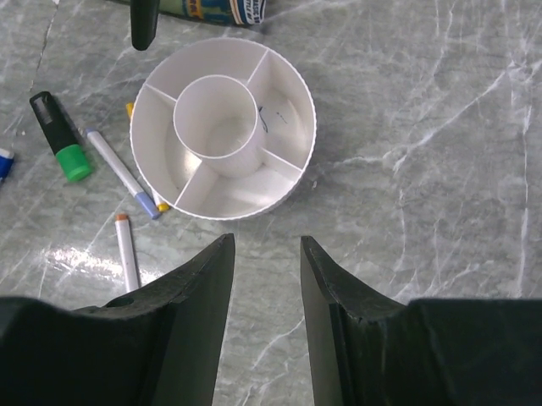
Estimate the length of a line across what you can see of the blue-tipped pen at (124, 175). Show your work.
Real size: about 12.1 cm
Edge pixels: (89, 129), (157, 217)
Size in pixels = sqrt((157 - 89)^2 + (217 - 129)^2) = 111 px
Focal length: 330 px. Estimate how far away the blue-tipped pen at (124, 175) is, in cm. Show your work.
Depth = focal length * real size / size in pixels = 330 * 12.1 / 111 = 36.0 cm
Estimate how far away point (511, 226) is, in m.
0.343
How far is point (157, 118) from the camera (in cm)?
30.0
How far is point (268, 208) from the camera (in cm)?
26.5
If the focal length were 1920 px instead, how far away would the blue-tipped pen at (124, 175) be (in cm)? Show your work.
Depth = focal length * real size / size in pixels = 1920 * 12.1 / 111 = 209.3 cm
